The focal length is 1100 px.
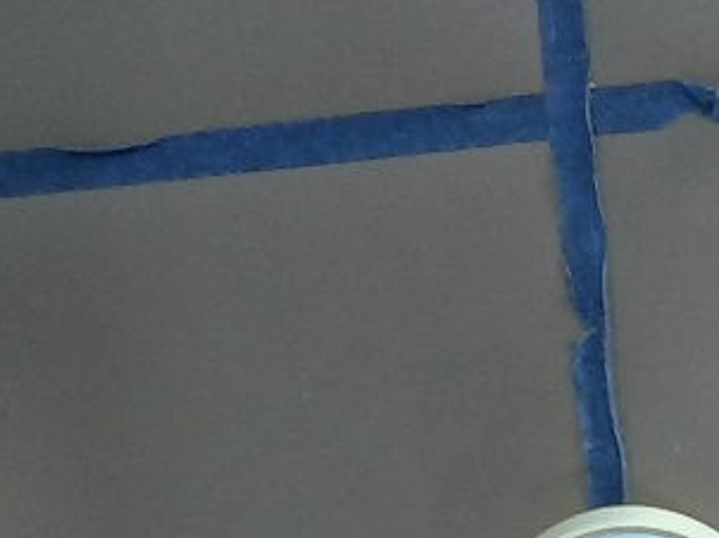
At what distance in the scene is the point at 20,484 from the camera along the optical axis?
25.1 centimetres

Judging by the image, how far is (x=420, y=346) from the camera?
0.764 feet

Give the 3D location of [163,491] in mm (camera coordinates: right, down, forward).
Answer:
(-42, 48, 244)

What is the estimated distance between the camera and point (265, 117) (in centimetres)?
24.1

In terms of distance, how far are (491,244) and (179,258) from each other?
0.067 meters

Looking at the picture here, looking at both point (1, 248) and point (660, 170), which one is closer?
point (660, 170)

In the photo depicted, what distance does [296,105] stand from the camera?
24.0 cm

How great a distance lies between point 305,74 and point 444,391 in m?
0.074

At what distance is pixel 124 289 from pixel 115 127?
0.035 meters

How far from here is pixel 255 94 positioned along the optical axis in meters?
0.242

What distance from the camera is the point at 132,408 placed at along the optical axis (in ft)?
0.806

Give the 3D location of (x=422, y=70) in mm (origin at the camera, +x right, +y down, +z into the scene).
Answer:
(13, -42, 234)

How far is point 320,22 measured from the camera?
239mm

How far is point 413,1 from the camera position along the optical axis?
9.24 inches

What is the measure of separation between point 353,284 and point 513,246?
35 millimetres

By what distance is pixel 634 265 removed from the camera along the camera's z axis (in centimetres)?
22.4

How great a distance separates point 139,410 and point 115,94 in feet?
0.225

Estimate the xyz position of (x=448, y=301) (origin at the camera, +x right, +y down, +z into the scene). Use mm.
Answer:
(19, 7, 232)

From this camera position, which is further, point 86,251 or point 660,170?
point 86,251

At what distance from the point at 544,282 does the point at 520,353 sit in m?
0.016
